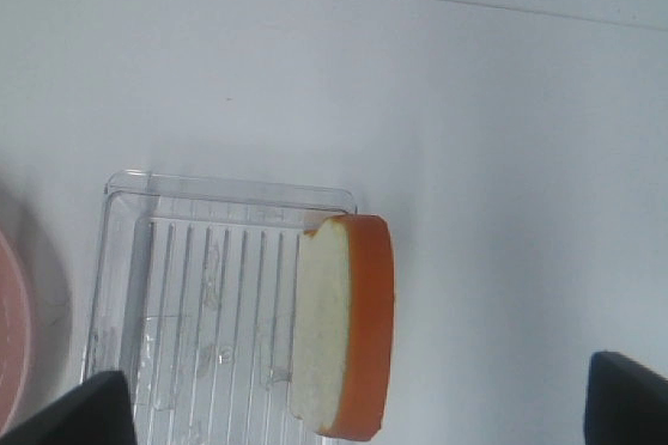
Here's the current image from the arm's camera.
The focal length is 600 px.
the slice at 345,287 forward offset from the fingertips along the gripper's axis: 0.120 metres
